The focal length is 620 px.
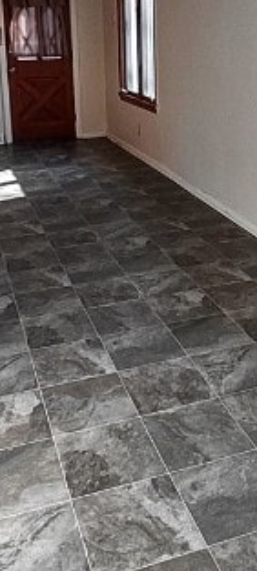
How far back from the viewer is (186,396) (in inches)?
102

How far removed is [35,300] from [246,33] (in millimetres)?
2204

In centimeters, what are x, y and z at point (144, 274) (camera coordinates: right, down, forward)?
(10, -8, 370)

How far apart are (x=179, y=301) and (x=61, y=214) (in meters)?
1.75

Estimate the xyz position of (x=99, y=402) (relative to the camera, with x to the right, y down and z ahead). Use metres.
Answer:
(-0.11, 0.43, 2.59)

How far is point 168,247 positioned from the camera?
13.4ft

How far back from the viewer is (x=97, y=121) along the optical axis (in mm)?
7629

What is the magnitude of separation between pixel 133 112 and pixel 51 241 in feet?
9.25

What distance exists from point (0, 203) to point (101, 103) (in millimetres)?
3010

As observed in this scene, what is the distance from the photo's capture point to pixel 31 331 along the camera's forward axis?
3.15 metres

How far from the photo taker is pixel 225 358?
2814 millimetres

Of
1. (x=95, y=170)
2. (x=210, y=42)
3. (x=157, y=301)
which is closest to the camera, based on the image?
(x=157, y=301)

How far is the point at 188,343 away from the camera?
295 cm

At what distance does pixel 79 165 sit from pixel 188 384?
159 inches

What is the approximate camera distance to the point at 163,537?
1.98m

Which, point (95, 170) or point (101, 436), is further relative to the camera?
point (95, 170)

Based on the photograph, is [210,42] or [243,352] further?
[210,42]

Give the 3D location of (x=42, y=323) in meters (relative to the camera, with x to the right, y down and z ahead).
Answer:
(-0.42, 0.17, 3.21)

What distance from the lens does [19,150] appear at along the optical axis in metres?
6.99

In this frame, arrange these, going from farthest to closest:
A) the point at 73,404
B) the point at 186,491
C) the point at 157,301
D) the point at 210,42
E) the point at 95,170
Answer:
the point at 95,170
the point at 210,42
the point at 157,301
the point at 73,404
the point at 186,491

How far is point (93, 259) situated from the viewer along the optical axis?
3942mm

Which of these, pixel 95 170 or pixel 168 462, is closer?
pixel 168 462

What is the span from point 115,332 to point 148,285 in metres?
0.55
